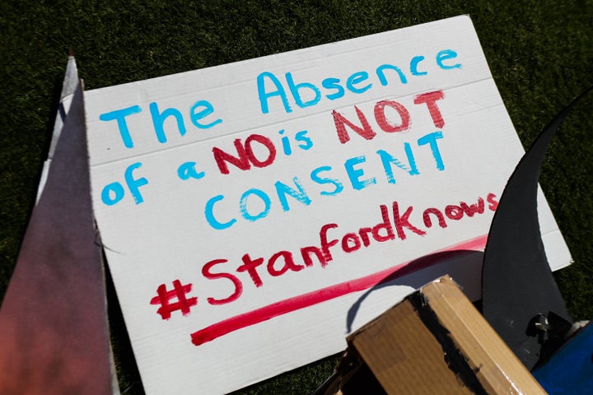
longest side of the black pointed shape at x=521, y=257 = 16.5 inches.
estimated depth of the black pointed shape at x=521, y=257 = 43.6 inches.
